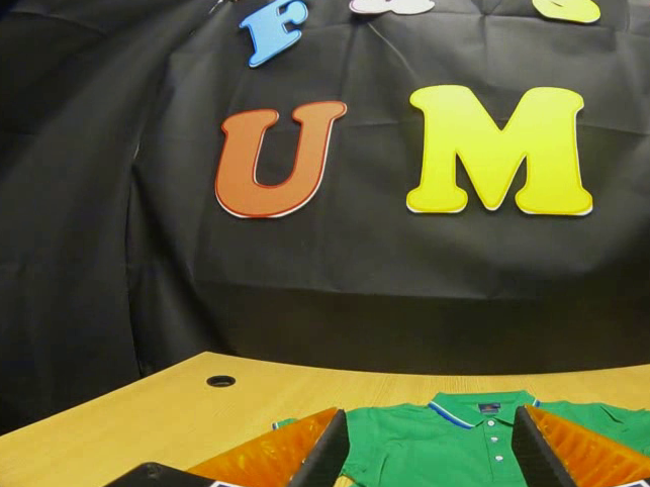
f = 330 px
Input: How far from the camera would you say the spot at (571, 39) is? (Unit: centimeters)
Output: I'd estimate 42.0 centimeters.
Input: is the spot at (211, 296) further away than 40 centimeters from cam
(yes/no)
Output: Yes
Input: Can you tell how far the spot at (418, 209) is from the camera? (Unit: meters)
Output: Its depth is about 0.544 meters.
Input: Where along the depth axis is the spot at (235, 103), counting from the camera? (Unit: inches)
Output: Close to 29.2 inches.
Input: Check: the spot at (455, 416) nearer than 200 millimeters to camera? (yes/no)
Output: No
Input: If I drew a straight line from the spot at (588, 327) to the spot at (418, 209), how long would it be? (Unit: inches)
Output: approx 15.7 inches
